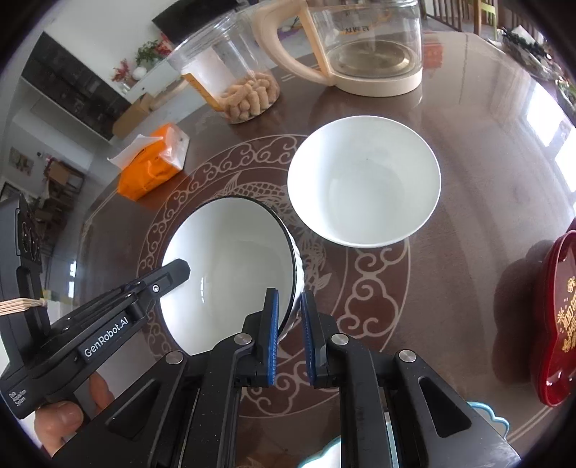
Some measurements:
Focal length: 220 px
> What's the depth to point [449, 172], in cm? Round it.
About 17 centimetres from the camera.
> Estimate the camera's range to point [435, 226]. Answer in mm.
Around 160 millimetres.
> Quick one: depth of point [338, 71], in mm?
About 222 millimetres.
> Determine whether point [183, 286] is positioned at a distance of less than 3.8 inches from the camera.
no
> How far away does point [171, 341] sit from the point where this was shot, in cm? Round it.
It's 23 centimetres away.
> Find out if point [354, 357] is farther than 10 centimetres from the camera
no
